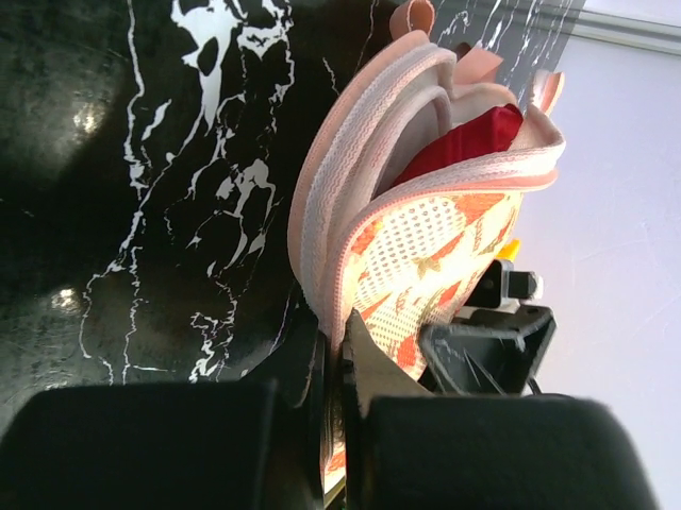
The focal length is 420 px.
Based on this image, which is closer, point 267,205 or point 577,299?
point 267,205

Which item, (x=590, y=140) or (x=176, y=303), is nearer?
(x=176, y=303)

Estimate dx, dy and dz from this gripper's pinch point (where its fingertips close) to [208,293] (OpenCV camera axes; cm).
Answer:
(-4.8, -0.6, 0.5)

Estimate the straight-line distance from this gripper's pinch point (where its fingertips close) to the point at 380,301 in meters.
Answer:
0.016

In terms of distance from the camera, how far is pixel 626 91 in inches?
24.35

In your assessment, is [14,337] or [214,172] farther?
[214,172]

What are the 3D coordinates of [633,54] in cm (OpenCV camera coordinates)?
(43.3, -30.4, 60.9)

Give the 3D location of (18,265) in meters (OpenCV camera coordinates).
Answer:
(-0.073, 0.001, 0.093)

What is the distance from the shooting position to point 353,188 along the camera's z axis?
0.387ft

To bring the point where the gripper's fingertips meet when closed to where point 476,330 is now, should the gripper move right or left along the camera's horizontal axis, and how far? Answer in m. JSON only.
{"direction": "right", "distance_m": 0.077}

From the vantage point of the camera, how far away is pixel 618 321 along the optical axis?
656mm

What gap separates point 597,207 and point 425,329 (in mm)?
590

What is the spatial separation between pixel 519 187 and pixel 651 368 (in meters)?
0.700

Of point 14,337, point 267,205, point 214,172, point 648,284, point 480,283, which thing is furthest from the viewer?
point 648,284

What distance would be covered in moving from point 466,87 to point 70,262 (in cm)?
14.2

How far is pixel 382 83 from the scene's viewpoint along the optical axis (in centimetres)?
12.1

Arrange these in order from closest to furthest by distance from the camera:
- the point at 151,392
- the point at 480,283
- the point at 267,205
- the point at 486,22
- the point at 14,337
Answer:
the point at 151,392
the point at 14,337
the point at 267,205
the point at 486,22
the point at 480,283

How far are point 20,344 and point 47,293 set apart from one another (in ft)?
0.047

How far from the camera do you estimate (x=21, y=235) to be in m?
0.091

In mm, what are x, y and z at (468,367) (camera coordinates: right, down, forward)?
(69, 59, 227)

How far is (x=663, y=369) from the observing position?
2.088ft

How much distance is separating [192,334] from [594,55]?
2.411 ft

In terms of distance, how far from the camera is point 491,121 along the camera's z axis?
143 mm

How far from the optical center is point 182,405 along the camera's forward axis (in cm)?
3.3

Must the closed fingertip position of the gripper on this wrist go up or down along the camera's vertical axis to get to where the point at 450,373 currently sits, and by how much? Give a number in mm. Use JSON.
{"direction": "down", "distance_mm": 40}

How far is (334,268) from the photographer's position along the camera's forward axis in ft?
0.366

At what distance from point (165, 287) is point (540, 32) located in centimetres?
46.0
